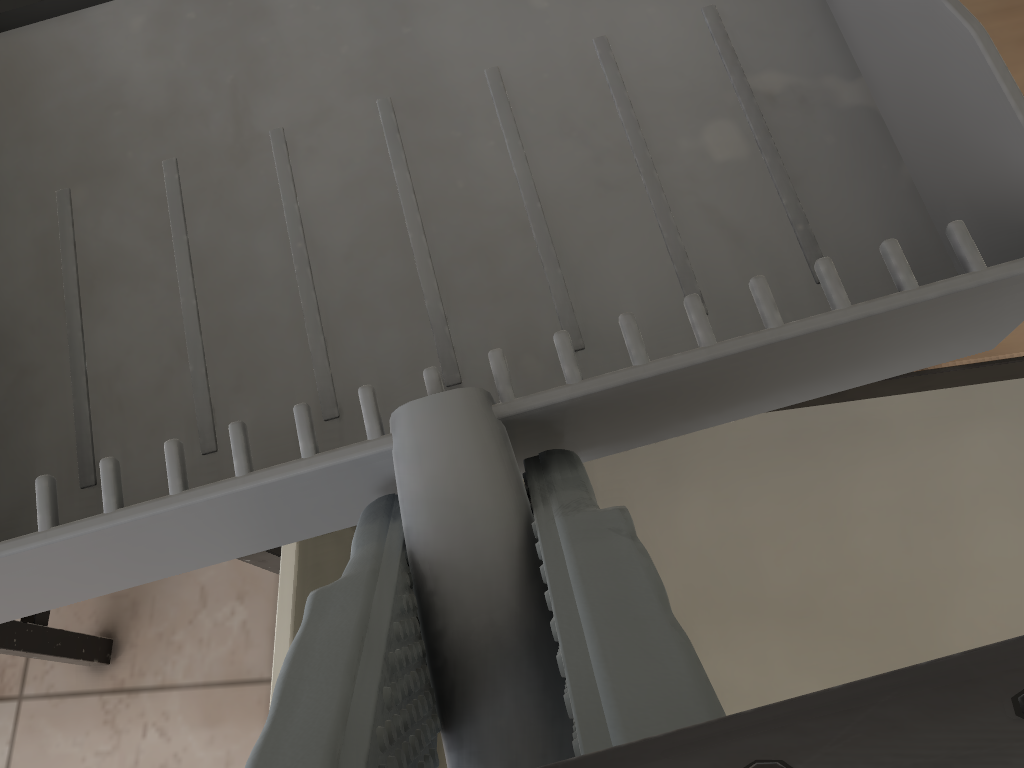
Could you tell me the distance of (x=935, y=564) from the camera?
0.480m

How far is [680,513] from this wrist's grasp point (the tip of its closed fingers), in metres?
0.366

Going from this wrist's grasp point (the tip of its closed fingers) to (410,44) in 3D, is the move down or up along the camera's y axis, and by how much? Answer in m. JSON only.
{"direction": "up", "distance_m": 0.122}

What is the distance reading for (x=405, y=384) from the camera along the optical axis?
21.1cm

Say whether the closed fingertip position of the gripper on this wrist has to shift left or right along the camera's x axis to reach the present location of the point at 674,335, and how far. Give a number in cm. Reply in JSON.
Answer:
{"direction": "right", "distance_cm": 4.4}

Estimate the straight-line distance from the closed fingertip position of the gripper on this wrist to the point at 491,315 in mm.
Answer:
56

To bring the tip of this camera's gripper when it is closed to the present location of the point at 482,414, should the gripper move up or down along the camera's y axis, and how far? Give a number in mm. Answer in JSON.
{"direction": "up", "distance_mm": 24}

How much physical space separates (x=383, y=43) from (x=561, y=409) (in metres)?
0.135

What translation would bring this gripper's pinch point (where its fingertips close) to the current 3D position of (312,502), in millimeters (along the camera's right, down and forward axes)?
(-34, -6, -5)

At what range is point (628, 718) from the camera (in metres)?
0.091

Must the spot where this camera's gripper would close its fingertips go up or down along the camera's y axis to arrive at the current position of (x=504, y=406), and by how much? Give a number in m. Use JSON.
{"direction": "up", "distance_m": 0.025}

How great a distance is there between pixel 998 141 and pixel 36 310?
227mm

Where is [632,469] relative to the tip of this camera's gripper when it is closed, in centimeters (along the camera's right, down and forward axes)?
(8.0, 2.4, 36.7)

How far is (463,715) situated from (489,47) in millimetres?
176

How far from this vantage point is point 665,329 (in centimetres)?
20.9

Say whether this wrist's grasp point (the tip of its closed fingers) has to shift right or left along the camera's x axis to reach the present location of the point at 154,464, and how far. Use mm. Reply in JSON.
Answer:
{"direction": "left", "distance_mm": 79}

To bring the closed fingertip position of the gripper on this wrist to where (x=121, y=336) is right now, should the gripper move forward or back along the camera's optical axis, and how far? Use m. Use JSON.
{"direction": "forward", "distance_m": 0.040}

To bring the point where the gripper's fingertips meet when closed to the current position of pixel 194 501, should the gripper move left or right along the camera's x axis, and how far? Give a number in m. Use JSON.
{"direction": "left", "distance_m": 0.051}

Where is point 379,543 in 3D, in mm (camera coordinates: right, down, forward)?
(-23, 28, 156)

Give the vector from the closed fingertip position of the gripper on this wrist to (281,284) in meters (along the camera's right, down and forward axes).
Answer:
(-0.052, -0.054, 0.040)
